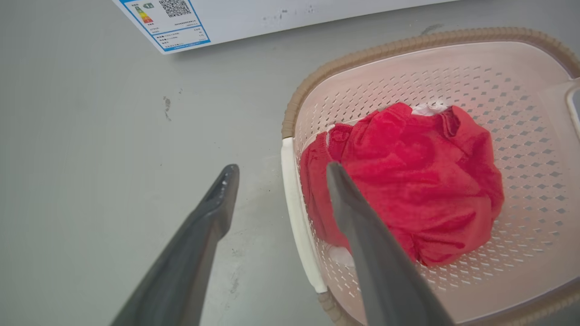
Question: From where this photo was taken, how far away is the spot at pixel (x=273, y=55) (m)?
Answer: 0.390

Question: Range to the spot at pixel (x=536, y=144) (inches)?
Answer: 10.2

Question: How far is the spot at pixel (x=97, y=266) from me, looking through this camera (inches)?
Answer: 14.0

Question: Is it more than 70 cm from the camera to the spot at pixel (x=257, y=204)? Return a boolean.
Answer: False

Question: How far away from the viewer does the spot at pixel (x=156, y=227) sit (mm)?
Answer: 363

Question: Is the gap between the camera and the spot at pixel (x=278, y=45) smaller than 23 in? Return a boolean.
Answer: True

